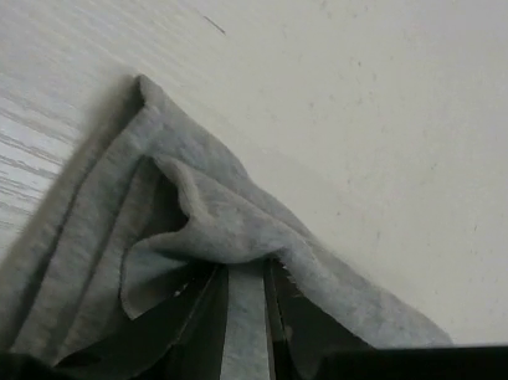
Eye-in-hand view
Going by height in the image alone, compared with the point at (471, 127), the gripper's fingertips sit lower.
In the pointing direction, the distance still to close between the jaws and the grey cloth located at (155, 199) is 9 millimeters.
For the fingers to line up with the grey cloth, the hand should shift 24 millimeters to the left.
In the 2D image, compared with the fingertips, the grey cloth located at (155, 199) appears higher.
